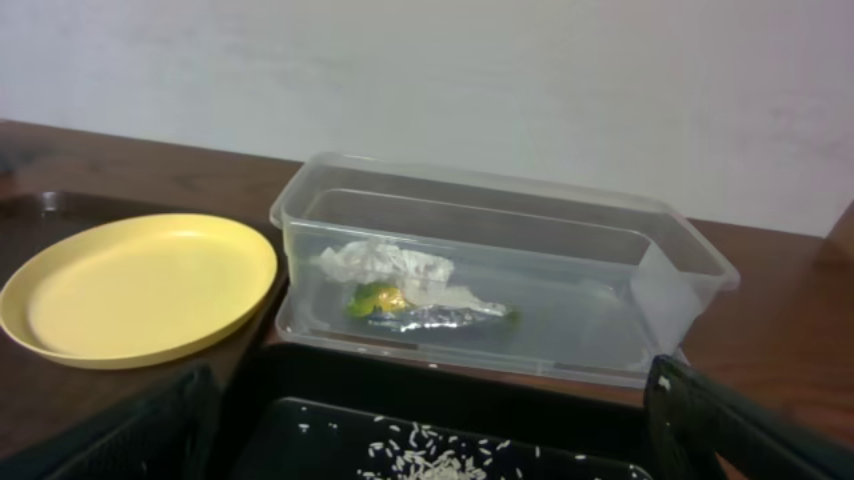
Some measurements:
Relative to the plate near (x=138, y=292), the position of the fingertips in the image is lower.
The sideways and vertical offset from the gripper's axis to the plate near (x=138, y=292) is 228mm left and 110mm down.
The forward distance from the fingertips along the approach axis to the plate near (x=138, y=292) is 220mm.
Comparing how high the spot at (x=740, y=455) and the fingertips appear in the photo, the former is lower.
